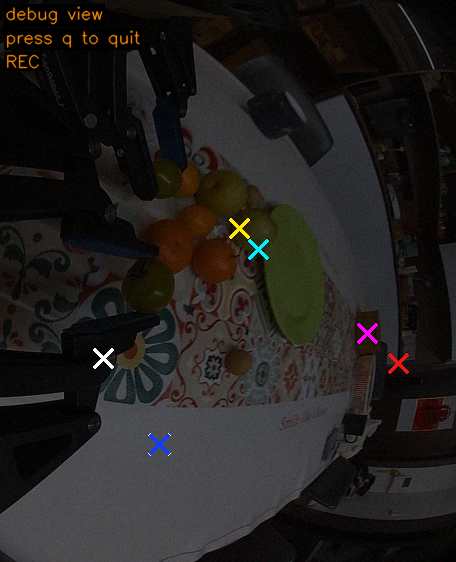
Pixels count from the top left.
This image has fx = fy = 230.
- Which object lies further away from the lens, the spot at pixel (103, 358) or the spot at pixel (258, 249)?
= spot at pixel (258, 249)
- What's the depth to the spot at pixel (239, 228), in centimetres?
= 23.5
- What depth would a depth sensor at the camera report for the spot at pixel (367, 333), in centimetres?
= 74.7
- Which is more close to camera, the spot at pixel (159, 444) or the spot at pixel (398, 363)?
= spot at pixel (159, 444)
